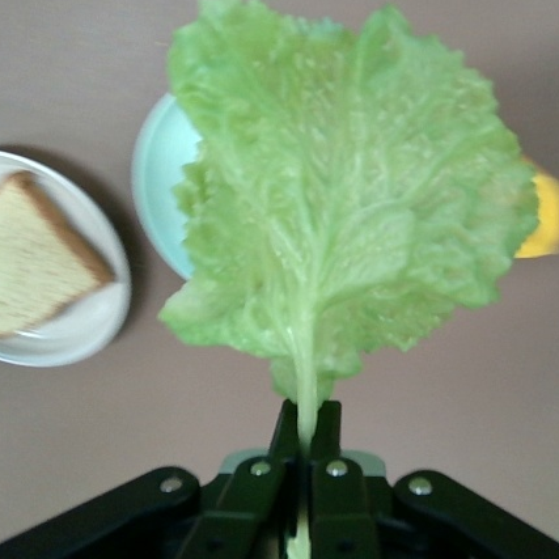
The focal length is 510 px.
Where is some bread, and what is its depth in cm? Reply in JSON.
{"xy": [5, 255], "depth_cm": 40.7}
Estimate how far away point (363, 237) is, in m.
0.166
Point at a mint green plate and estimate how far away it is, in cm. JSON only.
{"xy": [160, 180], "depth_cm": 39.3}
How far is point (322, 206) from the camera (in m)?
0.162
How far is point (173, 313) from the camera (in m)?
0.179
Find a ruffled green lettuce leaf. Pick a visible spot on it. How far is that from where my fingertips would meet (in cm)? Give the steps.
Where the fingertips would meet: pixel (314, 431), depth ≈ 16.4 cm
Ruffled green lettuce leaf: pixel (344, 206), depth ≈ 16.3 cm
Ahead = object depth - fingertip depth = 16.3 - 16.4 = -0.1 cm
Right of the fingertips ≈ 1.0 cm
Down from the fingertips ≈ -7.3 cm
Total distance = sqrt(ahead^2 + right^2 + down^2) = sqrt((-0.1)^2 + 1.0^2 + (-7.3)^2) = 7.4 cm
